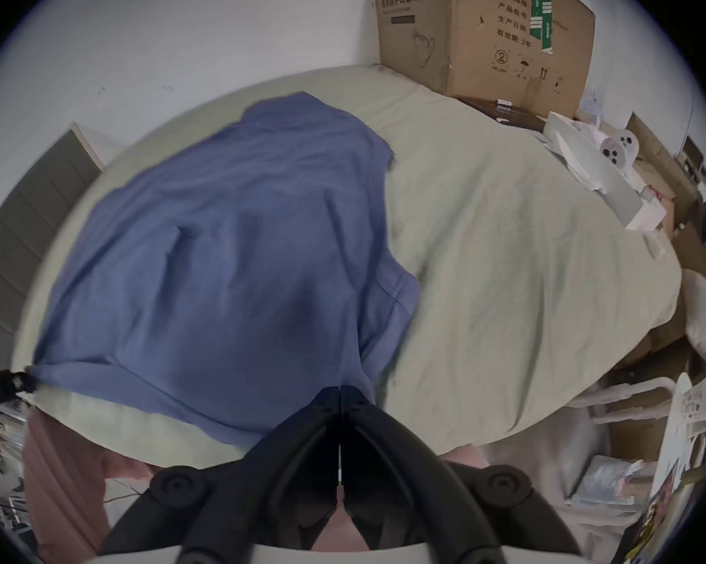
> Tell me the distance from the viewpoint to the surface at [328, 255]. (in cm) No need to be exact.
approx. 18cm
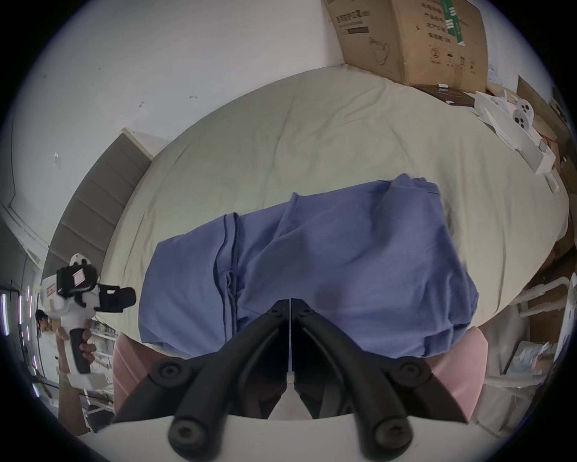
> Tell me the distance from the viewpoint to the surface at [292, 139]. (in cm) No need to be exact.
approx. 31cm
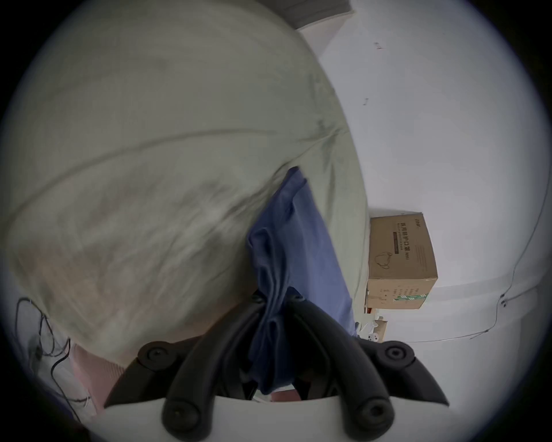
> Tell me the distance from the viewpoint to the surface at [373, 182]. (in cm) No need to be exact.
approx. 105cm
